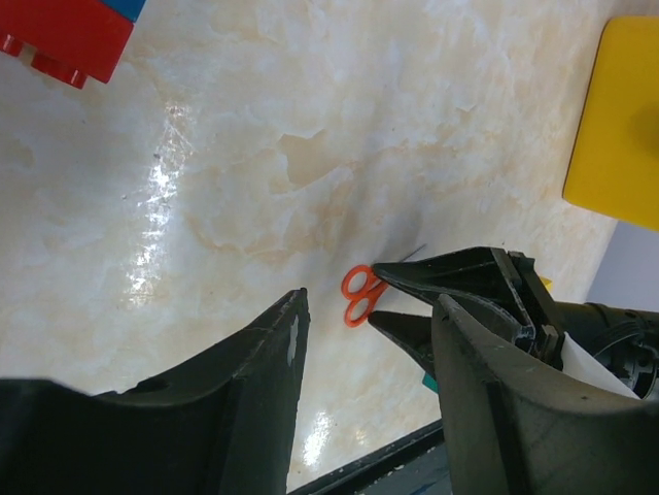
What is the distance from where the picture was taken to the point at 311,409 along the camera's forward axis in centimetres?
31.8

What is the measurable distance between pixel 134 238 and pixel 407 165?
0.175 m

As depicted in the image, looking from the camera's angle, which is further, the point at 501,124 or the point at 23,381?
the point at 501,124

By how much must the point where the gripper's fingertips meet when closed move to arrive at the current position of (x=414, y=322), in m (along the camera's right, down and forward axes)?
(0.047, 0.033, 0.159)

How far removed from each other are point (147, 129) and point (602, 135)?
0.471 m

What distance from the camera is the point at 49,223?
166 mm

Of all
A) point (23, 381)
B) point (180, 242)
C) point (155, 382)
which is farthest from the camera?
point (180, 242)

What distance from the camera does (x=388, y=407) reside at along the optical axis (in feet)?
1.315

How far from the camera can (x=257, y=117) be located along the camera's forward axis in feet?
0.673

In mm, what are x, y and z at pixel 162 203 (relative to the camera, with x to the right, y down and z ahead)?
(-69, -18, 190)

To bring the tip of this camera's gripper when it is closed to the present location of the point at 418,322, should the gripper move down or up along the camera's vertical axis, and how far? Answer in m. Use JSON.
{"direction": "down", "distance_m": 0.033}

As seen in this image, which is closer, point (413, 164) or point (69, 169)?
point (69, 169)

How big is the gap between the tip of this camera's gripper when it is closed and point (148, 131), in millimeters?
107

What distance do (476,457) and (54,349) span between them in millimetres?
168

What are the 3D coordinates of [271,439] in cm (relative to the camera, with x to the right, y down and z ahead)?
(-1.2, 4.2, 9.8)

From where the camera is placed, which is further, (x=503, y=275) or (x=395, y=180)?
(x=395, y=180)

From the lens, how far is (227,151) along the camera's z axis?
7.92 inches

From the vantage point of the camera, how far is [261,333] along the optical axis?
10.6 centimetres

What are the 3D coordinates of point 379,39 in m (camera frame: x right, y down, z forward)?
(0.027, -0.112, 0.237)

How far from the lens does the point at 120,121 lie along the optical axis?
0.553 ft

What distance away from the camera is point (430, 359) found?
275mm

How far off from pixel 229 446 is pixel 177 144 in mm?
144

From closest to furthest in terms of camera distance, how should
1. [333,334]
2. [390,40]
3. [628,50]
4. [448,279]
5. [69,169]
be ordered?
[69,169] → [390,40] → [448,279] → [333,334] → [628,50]

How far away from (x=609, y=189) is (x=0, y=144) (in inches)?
20.78

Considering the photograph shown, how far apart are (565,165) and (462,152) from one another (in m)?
0.234

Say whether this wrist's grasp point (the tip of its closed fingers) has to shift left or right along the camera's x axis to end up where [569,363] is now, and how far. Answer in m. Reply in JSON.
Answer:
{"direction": "right", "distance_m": 0.106}

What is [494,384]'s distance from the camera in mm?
74
